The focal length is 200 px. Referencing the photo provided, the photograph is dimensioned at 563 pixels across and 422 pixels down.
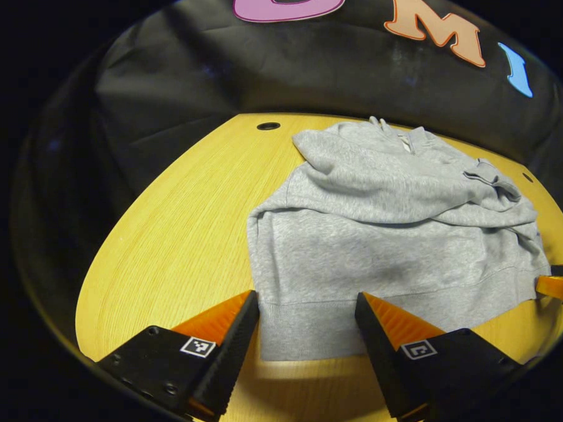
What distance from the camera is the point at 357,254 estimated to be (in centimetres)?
15.9

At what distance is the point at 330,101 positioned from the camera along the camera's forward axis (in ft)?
1.44

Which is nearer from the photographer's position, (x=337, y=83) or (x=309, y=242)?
(x=309, y=242)

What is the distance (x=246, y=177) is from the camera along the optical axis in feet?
0.91

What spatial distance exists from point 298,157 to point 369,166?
140mm

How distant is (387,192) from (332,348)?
16.4cm

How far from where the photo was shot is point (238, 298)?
130mm

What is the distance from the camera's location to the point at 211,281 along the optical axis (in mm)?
165

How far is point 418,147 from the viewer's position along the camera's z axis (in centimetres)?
30.5

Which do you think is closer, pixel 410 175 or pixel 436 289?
pixel 436 289

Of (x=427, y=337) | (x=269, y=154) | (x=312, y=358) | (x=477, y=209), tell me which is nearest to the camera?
(x=427, y=337)

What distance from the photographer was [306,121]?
443 millimetres

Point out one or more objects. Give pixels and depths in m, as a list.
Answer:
- wooden worktop [177, 238]: 0.205 m

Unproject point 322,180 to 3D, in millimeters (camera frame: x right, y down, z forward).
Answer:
(44, -38, 213)

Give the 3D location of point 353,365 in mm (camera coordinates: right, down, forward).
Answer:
(46, 127, 96)

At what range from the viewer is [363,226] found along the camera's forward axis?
183mm

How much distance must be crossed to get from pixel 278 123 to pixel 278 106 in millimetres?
96

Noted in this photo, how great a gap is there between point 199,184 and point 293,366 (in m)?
0.28
